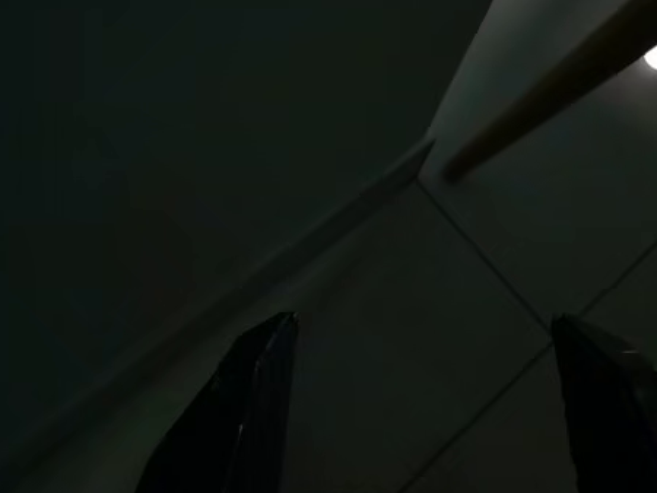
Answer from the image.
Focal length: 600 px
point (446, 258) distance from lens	30.8 inches
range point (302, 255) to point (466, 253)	9.0 inches
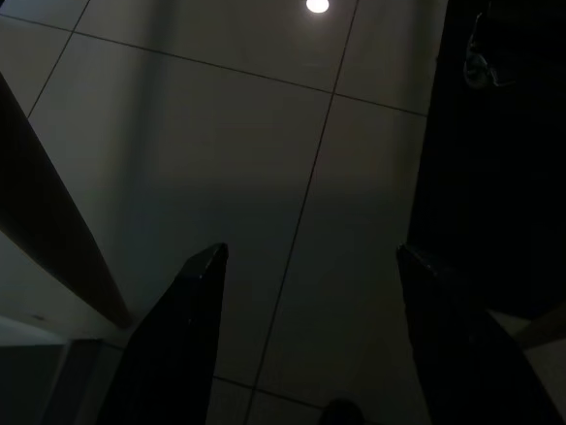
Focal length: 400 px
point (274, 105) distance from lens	34.0 inches
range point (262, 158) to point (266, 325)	13.2 inches
